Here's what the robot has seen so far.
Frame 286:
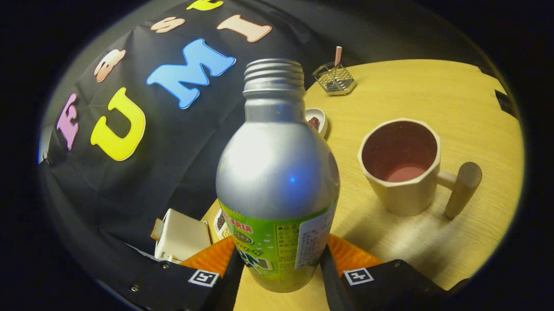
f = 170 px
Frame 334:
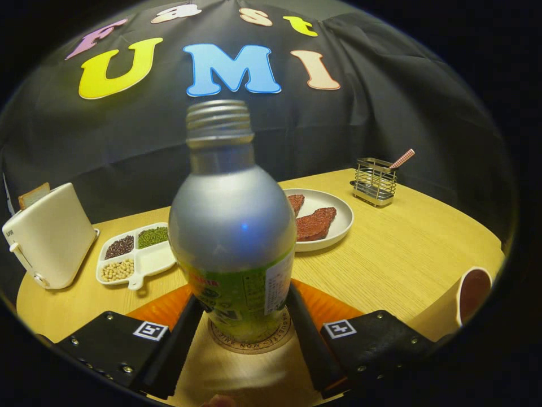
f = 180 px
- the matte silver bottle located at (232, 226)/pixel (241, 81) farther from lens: pixel (241, 81)
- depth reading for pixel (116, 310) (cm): 12.8
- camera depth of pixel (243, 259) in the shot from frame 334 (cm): 6.5
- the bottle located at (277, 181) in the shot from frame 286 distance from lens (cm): 6.6
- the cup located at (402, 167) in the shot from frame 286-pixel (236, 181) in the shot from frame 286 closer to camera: pixel (236, 181) in the shot from frame 286
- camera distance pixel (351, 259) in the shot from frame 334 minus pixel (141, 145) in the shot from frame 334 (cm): -17.2
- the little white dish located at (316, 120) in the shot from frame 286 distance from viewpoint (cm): 44.3
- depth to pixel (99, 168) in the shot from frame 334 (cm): 35.0
